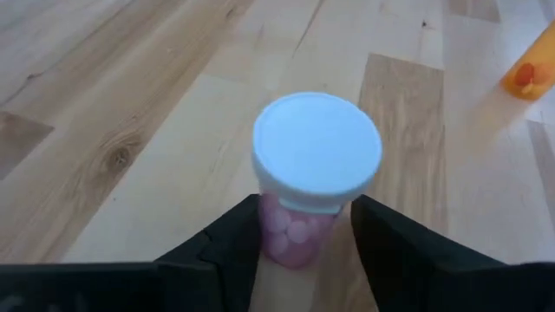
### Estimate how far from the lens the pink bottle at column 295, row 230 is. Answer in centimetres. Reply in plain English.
Along the camera's viewing axis, the pink bottle at column 295, row 230 is 7.7 centimetres out.

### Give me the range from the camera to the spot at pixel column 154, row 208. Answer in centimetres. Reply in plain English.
From the viewpoint of this photo, the spot at pixel column 154, row 208 is 11.0 centimetres away.

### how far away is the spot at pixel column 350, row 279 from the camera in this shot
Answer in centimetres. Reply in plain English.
Looking through the camera, the spot at pixel column 350, row 279 is about 10.1 centimetres away.

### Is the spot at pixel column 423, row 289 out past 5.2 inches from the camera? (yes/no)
No.

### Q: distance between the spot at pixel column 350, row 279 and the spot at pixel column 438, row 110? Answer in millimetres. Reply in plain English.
A string stretched from the spot at pixel column 350, row 279 to the spot at pixel column 438, row 110 would measure 106 millimetres.

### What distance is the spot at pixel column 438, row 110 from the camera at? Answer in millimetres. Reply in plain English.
In camera coordinates, the spot at pixel column 438, row 110 has a depth of 152 millimetres.

